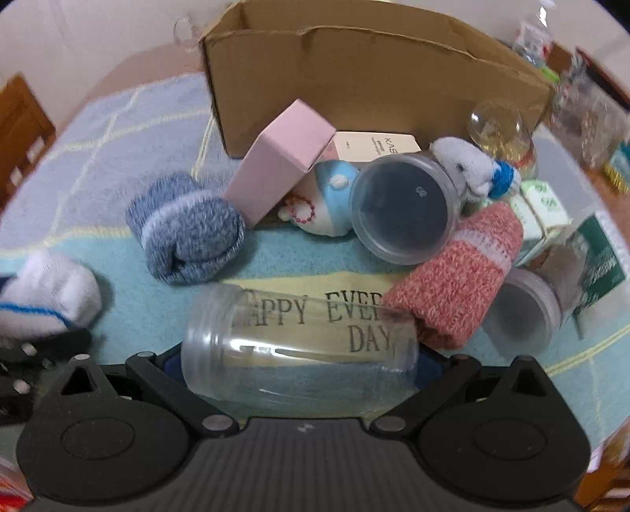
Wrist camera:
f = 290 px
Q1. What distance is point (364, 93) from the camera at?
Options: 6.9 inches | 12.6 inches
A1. 6.9 inches

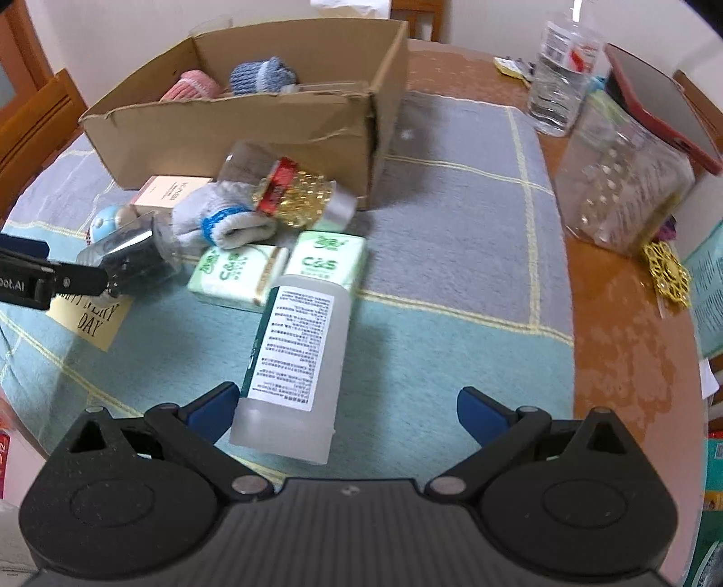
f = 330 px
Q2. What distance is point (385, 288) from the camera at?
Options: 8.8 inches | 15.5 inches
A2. 8.8 inches

